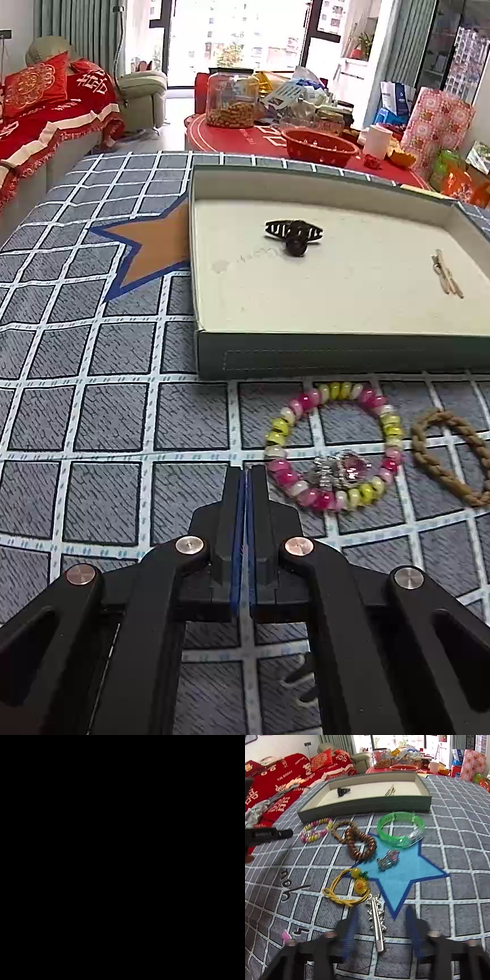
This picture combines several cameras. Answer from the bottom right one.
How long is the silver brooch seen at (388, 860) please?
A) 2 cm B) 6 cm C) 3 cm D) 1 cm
C
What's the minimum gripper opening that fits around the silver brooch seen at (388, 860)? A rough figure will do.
2 cm
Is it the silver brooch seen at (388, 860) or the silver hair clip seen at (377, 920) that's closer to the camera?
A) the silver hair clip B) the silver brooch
A
